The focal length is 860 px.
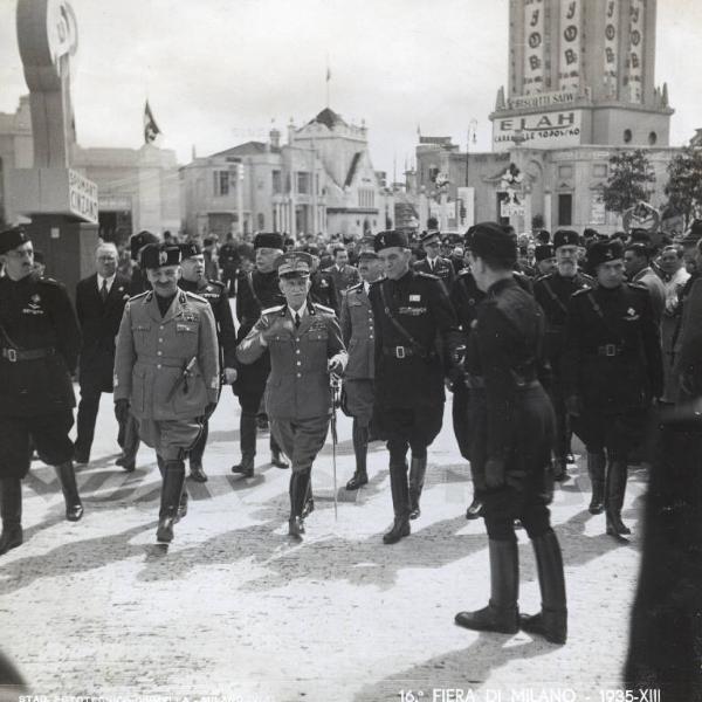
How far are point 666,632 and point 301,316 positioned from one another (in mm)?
2976

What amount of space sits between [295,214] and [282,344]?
35.8m

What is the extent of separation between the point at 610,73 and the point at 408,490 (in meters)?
44.0

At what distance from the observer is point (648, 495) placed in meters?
6.45

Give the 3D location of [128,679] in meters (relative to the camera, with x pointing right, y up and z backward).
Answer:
(-0.98, -1.44, -3.78)

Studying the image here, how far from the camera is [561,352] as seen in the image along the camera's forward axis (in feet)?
20.2

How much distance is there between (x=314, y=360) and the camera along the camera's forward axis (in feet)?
19.1

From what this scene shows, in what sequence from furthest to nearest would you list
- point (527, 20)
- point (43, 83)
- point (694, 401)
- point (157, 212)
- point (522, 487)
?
point (527, 20), point (157, 212), point (43, 83), point (694, 401), point (522, 487)

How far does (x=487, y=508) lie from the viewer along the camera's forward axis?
4.25 m

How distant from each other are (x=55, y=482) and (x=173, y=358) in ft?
6.57

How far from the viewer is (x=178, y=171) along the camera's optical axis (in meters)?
7.91

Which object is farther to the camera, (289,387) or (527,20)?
(527,20)

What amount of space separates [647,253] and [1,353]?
6375mm

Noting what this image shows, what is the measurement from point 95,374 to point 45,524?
1.79m

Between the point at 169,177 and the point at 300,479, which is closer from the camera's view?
the point at 300,479

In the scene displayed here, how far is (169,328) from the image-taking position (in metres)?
5.68

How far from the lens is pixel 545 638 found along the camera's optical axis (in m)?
4.14

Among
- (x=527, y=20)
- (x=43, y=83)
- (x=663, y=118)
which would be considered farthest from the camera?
(x=663, y=118)

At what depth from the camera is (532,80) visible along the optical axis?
54.0 meters

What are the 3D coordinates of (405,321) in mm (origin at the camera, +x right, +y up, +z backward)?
(367, 201, -5824)

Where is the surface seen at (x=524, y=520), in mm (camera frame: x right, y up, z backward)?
(854, -831, -4242)

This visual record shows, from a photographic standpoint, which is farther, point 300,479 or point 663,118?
point 663,118

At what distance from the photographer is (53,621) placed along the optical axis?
4367mm
